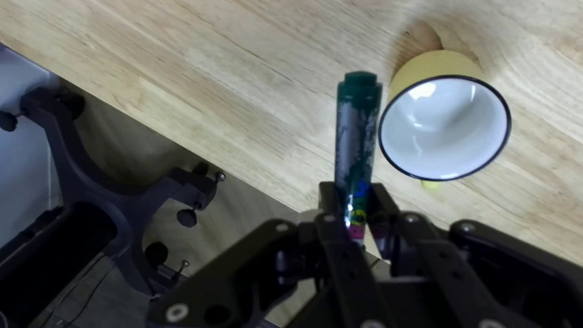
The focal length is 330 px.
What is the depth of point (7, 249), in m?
1.605
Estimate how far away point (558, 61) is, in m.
0.289
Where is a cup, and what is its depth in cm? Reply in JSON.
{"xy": [444, 126], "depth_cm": 33.9}
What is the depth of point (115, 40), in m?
0.399
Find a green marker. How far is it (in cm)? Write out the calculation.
Position in the image: (359, 89)
Opposite edges: (335, 154), (372, 159)
Size in the image = sqrt((372 - 335)**2 + (159 - 154)**2) = 37 px
Actual size ~ 1.6 cm
Distance = focal length * actual size / size in the image = 330 * 1.6 / 37 = 14.3 cm
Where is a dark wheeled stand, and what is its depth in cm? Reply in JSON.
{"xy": [110, 208], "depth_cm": 134.4}
